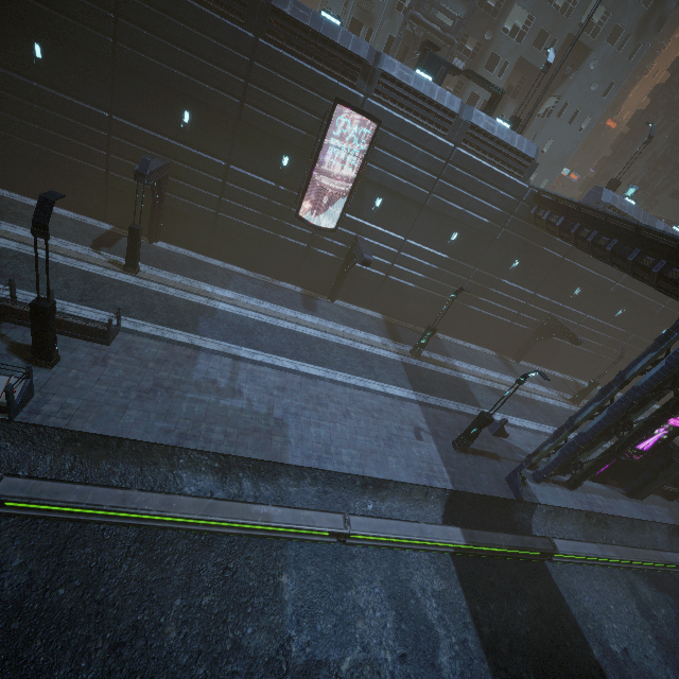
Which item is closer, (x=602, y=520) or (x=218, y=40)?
(x=218, y=40)

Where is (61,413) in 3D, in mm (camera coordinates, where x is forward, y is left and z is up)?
(10414, 8543, -2262)

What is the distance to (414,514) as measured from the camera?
13820 mm

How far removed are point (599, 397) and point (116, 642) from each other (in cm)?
1919

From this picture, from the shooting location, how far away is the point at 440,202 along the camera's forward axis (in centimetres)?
2194

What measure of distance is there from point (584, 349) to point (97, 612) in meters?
36.7

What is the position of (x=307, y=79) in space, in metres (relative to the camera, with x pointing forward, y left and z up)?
(17.58, 1.68, 13.49)

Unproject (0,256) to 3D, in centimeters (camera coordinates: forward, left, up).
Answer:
(1473, 1470, 361)

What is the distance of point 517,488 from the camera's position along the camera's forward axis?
15.8m

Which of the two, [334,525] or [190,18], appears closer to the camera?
[334,525]

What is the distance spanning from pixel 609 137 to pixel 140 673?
82283 mm

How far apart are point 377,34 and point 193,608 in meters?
37.4

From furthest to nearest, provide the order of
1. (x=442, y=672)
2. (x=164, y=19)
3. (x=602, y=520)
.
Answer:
(x=602, y=520) > (x=164, y=19) > (x=442, y=672)

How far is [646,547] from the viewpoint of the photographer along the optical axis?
18.3m

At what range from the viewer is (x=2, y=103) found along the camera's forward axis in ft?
55.1

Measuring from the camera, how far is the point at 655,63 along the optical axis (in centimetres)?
5231

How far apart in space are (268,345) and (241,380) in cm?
320

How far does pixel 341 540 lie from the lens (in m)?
11.8

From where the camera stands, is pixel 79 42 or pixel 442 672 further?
pixel 79 42

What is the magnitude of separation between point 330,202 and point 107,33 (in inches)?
509

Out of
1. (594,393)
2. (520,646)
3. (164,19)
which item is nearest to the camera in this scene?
(520,646)

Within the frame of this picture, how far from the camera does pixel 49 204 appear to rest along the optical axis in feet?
29.9

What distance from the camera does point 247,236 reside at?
21.9 meters
